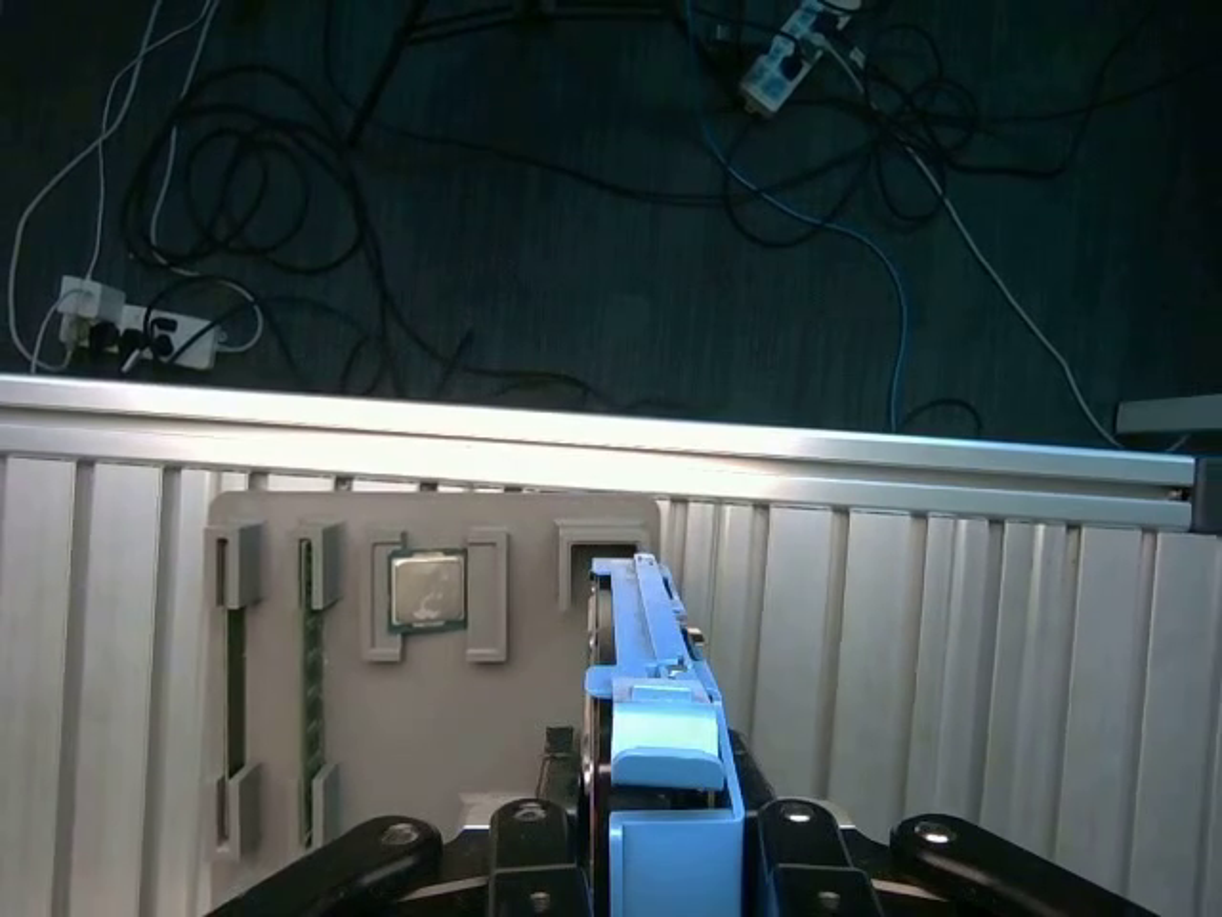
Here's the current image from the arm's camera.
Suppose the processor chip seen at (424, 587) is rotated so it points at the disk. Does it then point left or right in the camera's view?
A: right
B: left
A: right
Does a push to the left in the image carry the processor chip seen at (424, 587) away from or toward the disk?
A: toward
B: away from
B: away from
